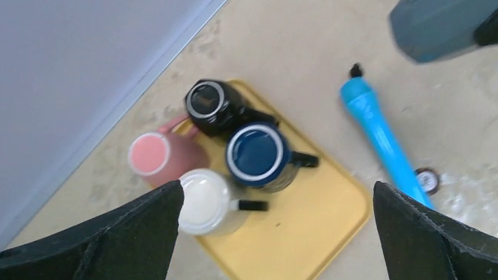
### In a horizontally mirrored copy of this shot, the dark blue mug near [264, 163] sits on which side of the pink mug near [167, 155], left or right?
Left

### Working up from the photo's lower edge, would the black mug near [218, 106] be met later than the white mug near [213, 215]?
Yes

### If this photo were turned upside down, which would then appear higher in it: the black mug near [218, 106] or the white mug near [213, 215]?
The white mug

### Of the right or left border of the picture, which does the pink mug near [167, 155] sit away from?
Right

